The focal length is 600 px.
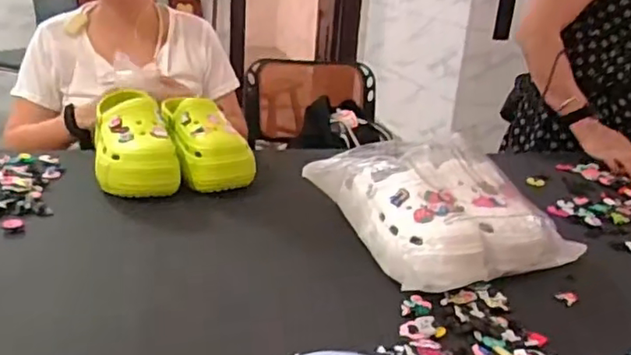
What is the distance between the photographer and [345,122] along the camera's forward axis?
2.069 metres

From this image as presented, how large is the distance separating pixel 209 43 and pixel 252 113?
2.569ft

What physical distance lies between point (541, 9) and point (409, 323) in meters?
0.945

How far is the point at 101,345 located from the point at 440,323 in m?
0.351

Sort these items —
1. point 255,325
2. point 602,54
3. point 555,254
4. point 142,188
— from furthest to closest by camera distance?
point 602,54
point 142,188
point 555,254
point 255,325

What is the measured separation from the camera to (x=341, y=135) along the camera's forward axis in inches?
80.07

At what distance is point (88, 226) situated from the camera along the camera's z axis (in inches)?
31.46

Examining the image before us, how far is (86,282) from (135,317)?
0.345ft

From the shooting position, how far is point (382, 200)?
781 mm

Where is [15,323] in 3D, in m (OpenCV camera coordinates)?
(-0.294, 0.143, 0.584)

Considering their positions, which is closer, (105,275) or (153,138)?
(105,275)

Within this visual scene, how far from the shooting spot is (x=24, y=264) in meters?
0.696

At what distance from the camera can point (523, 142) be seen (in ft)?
4.881

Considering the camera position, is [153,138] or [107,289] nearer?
[107,289]

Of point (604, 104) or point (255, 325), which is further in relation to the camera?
point (604, 104)

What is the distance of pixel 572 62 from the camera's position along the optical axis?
1.372 meters

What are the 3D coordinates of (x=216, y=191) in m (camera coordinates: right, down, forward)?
(-0.158, 0.023, 0.946)

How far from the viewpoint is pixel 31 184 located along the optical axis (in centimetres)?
88.0

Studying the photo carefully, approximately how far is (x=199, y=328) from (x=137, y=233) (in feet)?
0.868

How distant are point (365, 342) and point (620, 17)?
1108 millimetres

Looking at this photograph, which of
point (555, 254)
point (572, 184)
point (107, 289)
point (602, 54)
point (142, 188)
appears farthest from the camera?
point (602, 54)

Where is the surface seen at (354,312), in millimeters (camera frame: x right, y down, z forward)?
(43, 147, 646)

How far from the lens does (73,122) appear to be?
119.6cm
